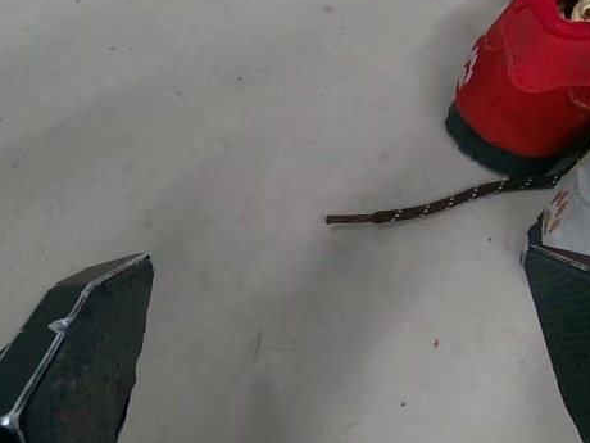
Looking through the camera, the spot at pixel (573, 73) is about 17.0 centimeters away.
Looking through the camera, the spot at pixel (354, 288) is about 16.1 centimeters away.
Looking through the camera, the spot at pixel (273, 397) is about 14.1 centimeters away.
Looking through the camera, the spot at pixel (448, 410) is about 14.3 centimeters away.
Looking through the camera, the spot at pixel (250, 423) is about 13.7 centimeters away.
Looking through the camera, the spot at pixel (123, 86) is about 20.0 centimeters away.
